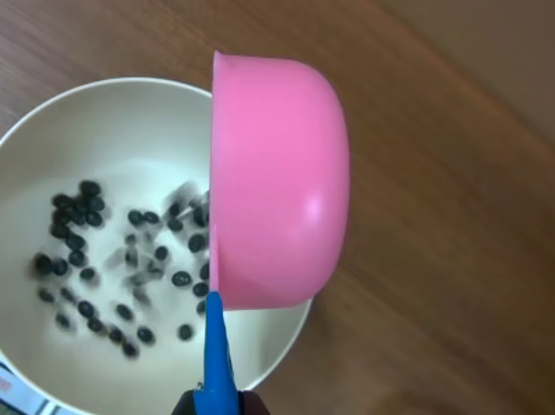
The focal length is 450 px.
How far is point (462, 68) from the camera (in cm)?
40.8
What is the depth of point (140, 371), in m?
0.253
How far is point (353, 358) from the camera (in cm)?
33.8
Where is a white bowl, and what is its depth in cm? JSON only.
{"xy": [118, 133], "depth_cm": 24.9}
